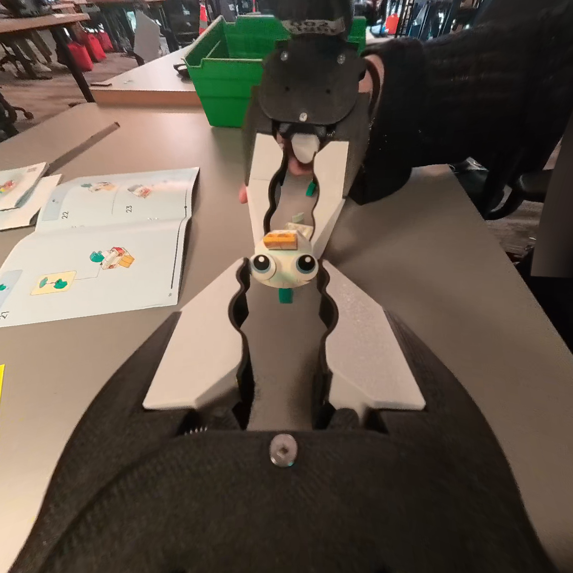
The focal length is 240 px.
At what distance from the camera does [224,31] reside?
48.2cm

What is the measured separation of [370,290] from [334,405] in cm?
15.2

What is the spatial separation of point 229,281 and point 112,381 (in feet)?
0.188

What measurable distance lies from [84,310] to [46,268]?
0.076 meters

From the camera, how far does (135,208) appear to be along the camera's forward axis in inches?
11.19

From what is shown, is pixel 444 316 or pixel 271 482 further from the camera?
pixel 444 316

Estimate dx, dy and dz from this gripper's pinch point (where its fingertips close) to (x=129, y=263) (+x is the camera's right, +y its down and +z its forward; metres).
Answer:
(-0.151, -0.007, 0.079)

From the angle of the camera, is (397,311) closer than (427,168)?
Yes

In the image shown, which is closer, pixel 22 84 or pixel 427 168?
pixel 427 168

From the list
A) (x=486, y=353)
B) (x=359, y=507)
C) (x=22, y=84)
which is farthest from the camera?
(x=22, y=84)

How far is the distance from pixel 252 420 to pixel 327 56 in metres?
0.250

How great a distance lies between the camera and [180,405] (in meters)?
0.062

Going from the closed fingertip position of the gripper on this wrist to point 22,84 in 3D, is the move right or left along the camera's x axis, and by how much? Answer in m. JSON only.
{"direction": "left", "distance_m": 3.806}

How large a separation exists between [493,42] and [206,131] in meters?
0.416

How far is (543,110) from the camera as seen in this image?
0.835 ft

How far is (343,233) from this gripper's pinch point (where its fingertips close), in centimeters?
13.4

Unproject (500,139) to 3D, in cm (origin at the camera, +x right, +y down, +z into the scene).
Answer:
(25.4, -17.4, 28.5)

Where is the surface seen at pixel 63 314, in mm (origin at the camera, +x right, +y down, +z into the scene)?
(-187, 23, 201)

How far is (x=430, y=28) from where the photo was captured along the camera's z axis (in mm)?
3687

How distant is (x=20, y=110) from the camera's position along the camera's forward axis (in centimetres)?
266.3

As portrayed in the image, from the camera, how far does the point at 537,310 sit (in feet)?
0.644

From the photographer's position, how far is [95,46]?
424.4 cm

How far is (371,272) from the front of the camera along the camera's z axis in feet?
0.740

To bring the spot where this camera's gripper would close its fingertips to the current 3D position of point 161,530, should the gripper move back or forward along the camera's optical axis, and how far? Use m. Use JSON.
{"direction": "back", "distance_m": 0.112}

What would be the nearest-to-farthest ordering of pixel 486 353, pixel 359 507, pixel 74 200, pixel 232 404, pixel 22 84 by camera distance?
pixel 359 507, pixel 232 404, pixel 486 353, pixel 74 200, pixel 22 84

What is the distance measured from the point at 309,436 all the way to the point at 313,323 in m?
0.142

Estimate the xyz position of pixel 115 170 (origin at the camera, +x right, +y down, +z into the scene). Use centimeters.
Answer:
(-25.5, -17.4, 35.9)
